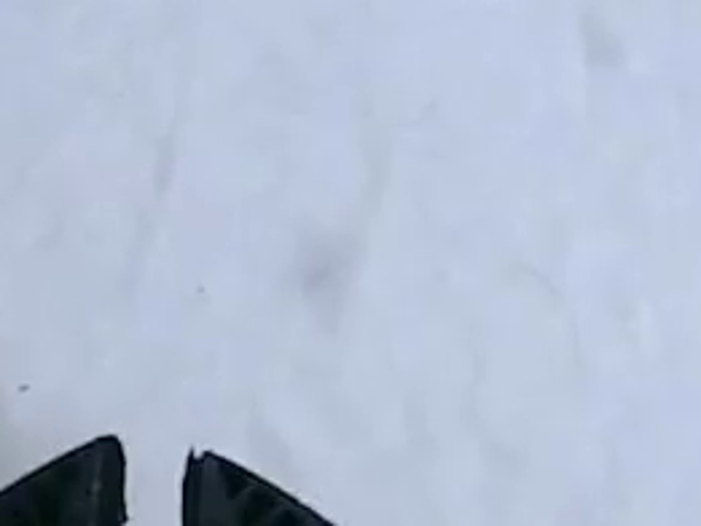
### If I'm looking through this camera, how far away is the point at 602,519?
about 178 mm

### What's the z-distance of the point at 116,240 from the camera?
about 198 mm

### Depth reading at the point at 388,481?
about 180 mm

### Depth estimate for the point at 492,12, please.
about 218 mm

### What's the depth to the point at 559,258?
about 196 mm

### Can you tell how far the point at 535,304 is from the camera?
about 193 mm

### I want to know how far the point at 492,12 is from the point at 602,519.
about 91 mm

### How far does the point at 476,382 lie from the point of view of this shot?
about 187 mm

